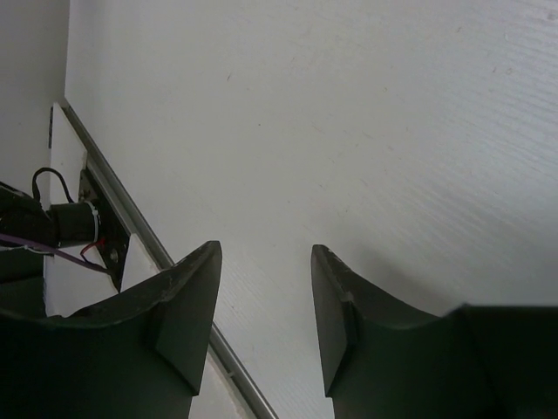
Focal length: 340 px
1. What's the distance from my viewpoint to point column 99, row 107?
0.489 meters
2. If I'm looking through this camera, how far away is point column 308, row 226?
0.228 meters
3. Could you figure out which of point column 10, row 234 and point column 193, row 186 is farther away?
point column 10, row 234
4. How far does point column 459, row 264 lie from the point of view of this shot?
0.162 meters
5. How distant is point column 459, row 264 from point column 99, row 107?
0.508 meters
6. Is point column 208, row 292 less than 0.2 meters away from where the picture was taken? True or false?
true
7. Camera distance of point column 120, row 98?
0.432 meters
